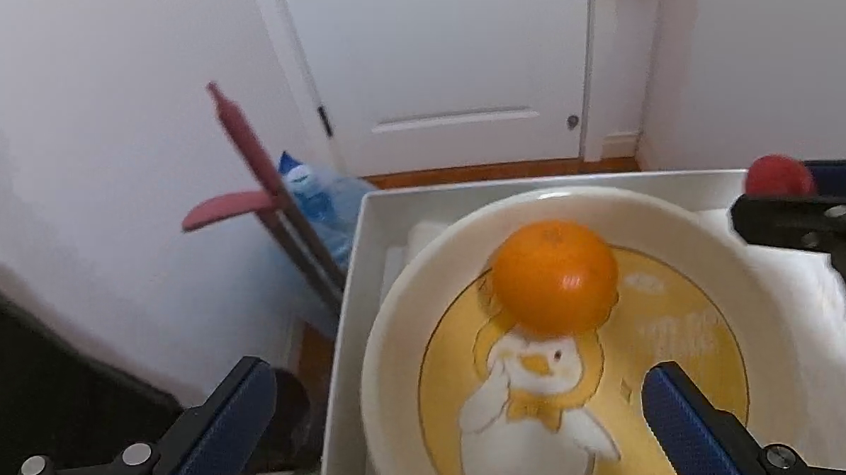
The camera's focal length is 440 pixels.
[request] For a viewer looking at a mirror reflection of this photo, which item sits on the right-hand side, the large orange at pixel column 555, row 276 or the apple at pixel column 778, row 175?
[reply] the large orange
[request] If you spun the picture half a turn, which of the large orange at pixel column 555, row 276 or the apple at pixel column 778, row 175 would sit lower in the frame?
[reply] the apple
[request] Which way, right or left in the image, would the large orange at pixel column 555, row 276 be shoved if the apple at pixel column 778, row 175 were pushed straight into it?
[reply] left
